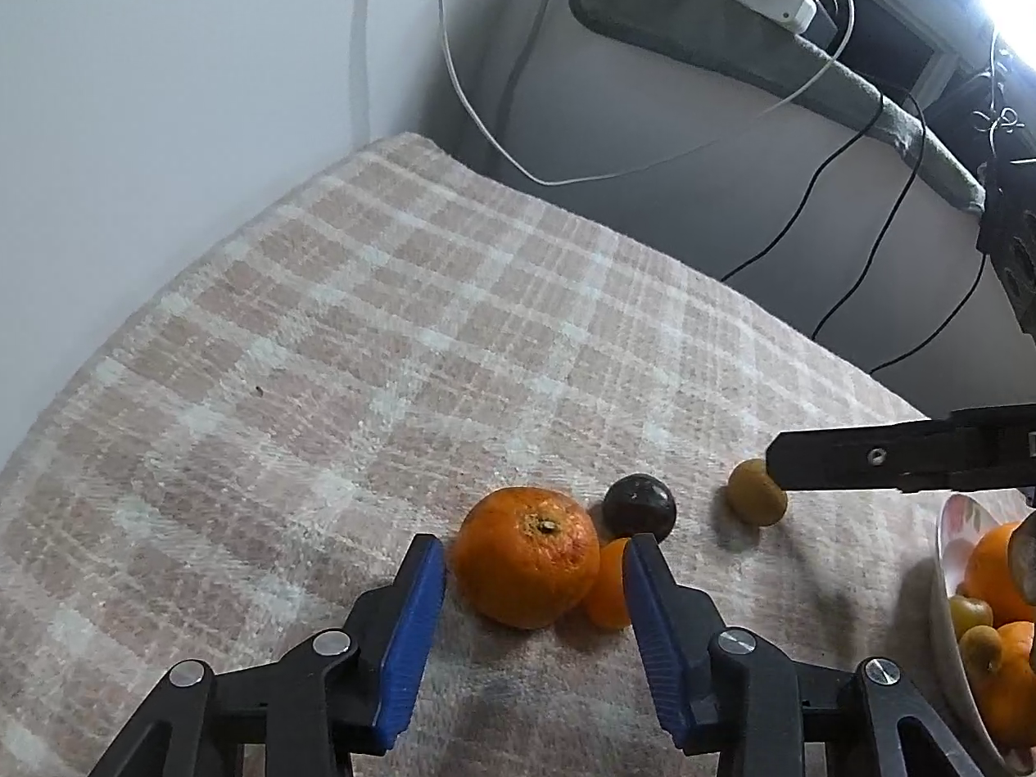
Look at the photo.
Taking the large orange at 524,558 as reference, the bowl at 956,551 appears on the right side in the photo.
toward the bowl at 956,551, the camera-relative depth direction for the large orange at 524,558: farther
